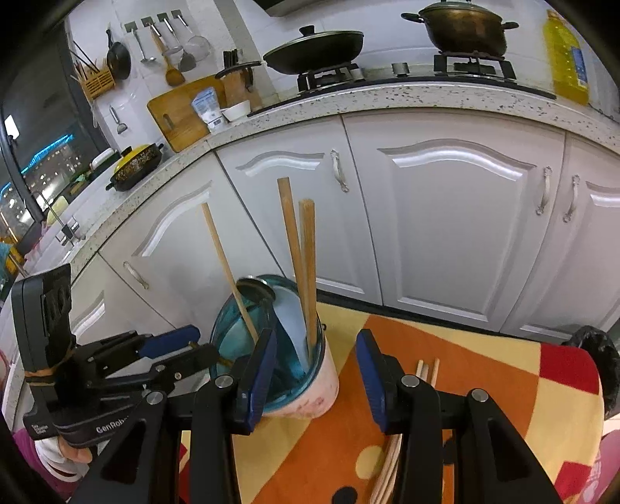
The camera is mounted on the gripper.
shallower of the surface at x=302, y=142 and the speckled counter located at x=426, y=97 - the speckled counter located at x=426, y=97
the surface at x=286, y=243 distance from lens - 86 centimetres
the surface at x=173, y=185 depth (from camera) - 56 centimetres
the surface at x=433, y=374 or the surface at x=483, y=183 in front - the surface at x=433, y=374
